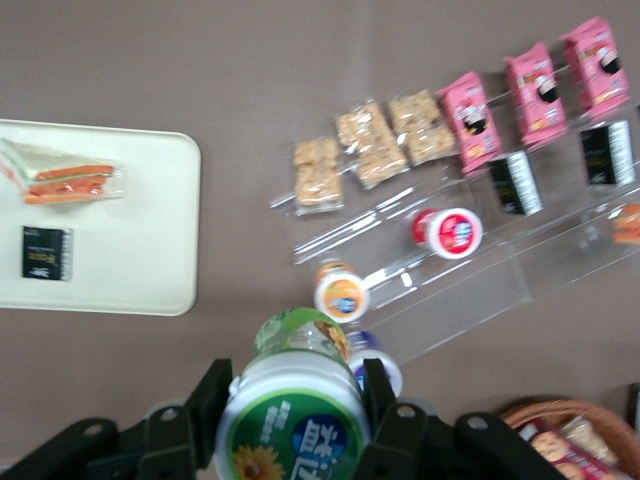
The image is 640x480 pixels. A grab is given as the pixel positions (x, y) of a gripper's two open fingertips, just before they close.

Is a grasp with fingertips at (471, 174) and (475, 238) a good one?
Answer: No

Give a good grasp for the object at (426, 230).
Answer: [[438, 263], [452, 200]]

